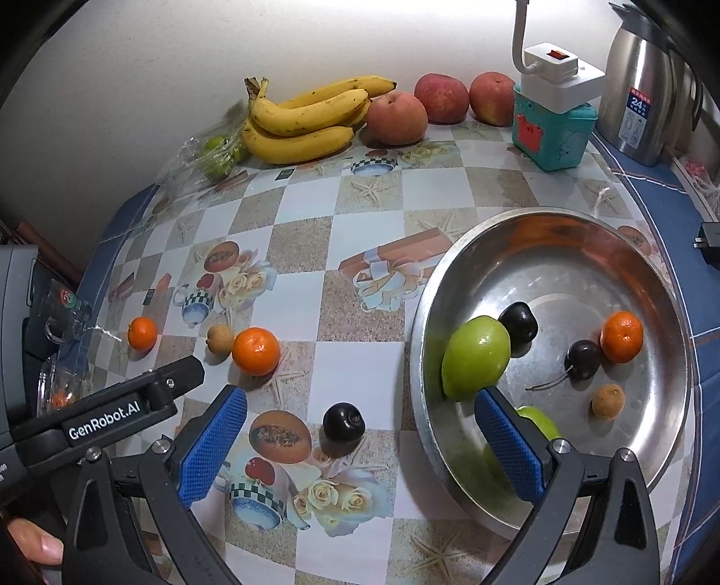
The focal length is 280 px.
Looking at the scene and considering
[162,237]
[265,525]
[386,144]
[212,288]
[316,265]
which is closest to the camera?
[265,525]

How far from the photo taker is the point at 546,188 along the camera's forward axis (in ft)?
0.699

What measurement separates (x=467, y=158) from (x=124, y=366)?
1.587 ft

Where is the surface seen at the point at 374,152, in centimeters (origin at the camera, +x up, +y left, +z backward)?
(18.6, -1.9, -28.8)

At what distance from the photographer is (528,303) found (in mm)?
176

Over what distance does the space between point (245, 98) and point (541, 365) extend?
547 mm

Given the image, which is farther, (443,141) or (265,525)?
(443,141)

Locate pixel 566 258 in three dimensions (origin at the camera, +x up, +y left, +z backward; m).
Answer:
(0.042, -0.169, -0.175)

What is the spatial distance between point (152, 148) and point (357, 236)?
56.9 cm

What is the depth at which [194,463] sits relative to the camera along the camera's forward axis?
0.205 feet

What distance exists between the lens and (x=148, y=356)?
250 mm

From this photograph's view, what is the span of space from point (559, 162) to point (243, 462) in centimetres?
41.4

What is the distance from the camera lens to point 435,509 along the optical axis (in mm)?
136

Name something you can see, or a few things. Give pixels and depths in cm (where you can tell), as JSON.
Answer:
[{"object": "dark plum", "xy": [343, 421], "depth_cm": 15.7}, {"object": "steel bowl", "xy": [648, 279]}]

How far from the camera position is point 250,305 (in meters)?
0.236

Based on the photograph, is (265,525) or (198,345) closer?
(265,525)

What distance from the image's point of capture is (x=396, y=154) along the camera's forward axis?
0.910 ft

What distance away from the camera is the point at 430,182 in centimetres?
24.6
